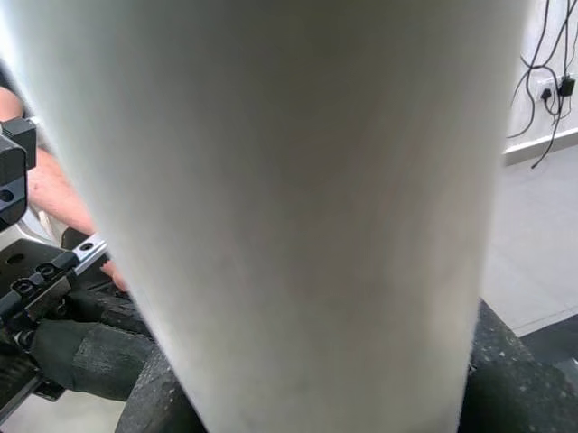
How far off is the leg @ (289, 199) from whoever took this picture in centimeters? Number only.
4.5
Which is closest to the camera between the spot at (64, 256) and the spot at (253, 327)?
spot at (253, 327)
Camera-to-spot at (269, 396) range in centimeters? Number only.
6.1
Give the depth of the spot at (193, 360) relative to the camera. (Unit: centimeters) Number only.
6.2
